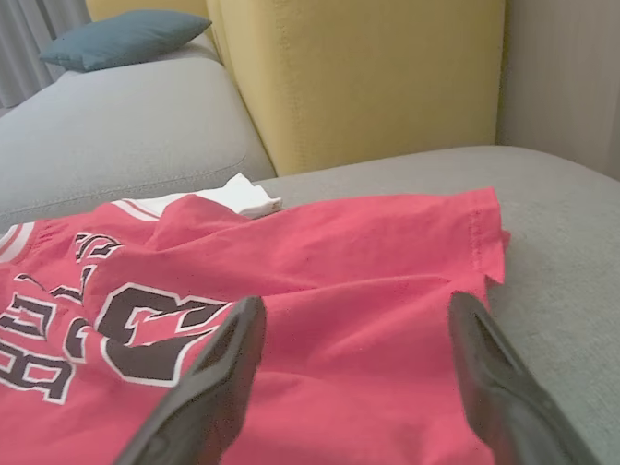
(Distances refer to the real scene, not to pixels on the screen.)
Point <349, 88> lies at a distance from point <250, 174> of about 19.1 cm.
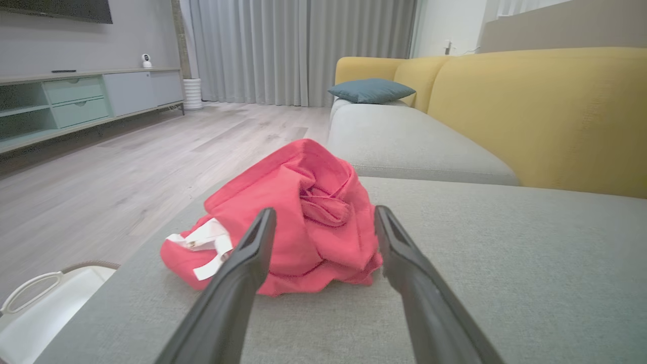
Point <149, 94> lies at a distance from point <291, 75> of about 190.7 cm.
